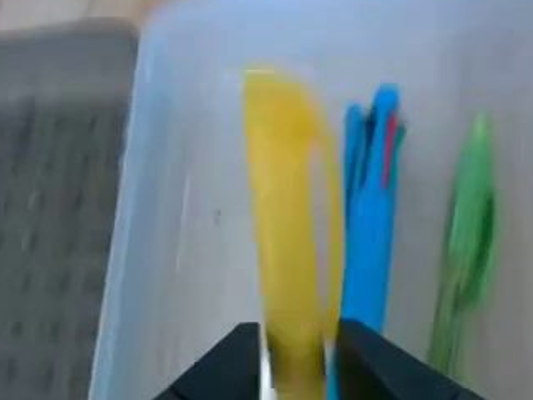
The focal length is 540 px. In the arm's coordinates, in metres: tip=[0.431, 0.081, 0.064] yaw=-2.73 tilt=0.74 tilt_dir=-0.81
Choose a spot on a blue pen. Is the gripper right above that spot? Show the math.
Blue pen: at (369, 214)
Going straight down, the gripper lands at: (345, 381)
Error right in the image ≈ 0.012 m
Error up in the image ≈ 0.049 m
Image right, in the arm's axes = (cos(yaw), sin(yaw)) = (cos(-2.73), sin(-2.73)) = (-0.916, -0.400)
Image up, in the arm's axes = (-sin(yaw), cos(yaw)) = (0.400, -0.916)
Move = error right × image right + error up × image up = 0.012 × (-0.916, -0.400) + 0.049 × (0.400, -0.916) = (0.009, -0.050) m
Goal = tip + move = (0.431, 0.081) + (0.009, -0.050) = (0.440, 0.031) m
Length of the move = √(0.009² + (-0.050)²) = 0.051 m
Lined up (within 0.02 m)? 0.051 ≥ 0.02, so no
